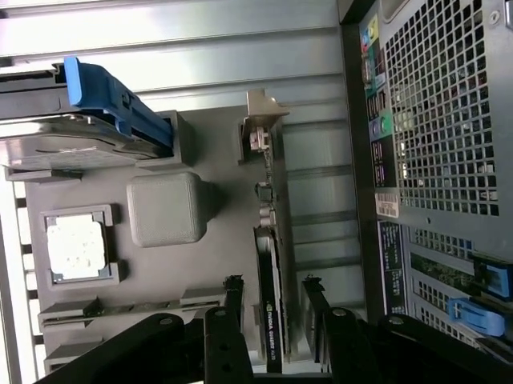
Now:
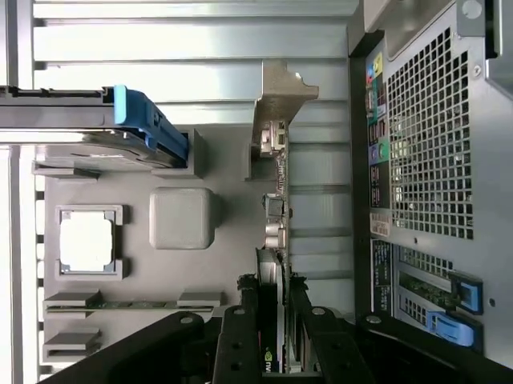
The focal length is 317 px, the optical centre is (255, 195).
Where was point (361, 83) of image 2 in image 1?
[356, 52]
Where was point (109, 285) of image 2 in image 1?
[107, 290]
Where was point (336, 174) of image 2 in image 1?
[335, 155]
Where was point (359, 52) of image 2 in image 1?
[351, 18]
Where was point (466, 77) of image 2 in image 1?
[480, 27]
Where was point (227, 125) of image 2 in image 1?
[216, 109]
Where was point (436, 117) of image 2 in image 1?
[445, 79]
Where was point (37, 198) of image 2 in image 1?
[18, 205]
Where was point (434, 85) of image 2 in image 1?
[441, 42]
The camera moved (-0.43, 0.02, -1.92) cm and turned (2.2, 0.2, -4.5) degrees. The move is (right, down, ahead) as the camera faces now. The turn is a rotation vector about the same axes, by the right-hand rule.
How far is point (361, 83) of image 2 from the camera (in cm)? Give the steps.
Same point in image 1: (356, 52)
Lens distortion: small
Corrected for the turn = (356, 52) rotated by (-2.2, -0.2, 4.5) degrees = (363, 75)
Shift in y = 75 - 83 = -8 px, too small to triangulate
Depth by eye ~ 27.3 cm
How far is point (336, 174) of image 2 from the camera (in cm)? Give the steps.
Same point in image 1: (335, 155)
Lens distortion: small
Corrected for the turn = (335, 155) rotated by (-2.2, -0.2, 4.5) degrees = (336, 174)
Shift in x = 336 - 336 = 0 px, too small to triangulate
Depth by eye ~ 28.9 cm
